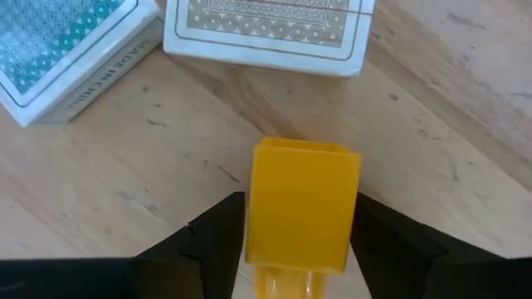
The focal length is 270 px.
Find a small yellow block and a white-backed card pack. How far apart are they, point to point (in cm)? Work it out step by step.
Small yellow block: pixel (305, 171), depth ≈ 8.0 cm
White-backed card pack: pixel (302, 36), depth ≈ 8.5 cm
Difference in the image plane ≈ 4.3 cm
Depth difference = 8.5 − 8.0 = 0.5 cm
Distance = √(difference in the image plane² + depth difference²) = √(4.3² + 0.5²) = 4.3 cm
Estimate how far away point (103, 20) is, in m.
0.088
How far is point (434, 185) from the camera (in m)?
0.107
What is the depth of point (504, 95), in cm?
10.1
